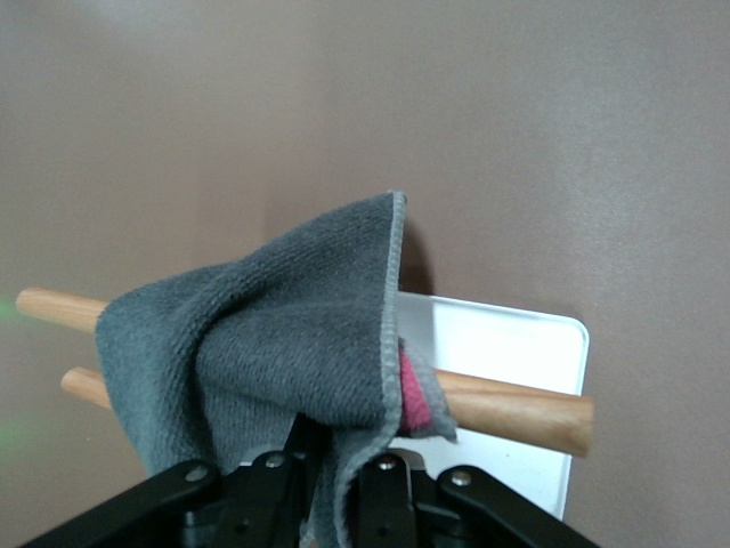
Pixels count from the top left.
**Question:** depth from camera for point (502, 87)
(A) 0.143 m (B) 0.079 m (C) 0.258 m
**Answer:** C

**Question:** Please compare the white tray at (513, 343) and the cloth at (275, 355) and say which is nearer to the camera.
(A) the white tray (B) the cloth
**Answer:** B

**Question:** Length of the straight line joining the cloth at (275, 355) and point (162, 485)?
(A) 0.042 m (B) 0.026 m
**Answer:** A

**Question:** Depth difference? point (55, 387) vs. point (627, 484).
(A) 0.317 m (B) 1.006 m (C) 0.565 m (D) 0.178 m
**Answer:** D

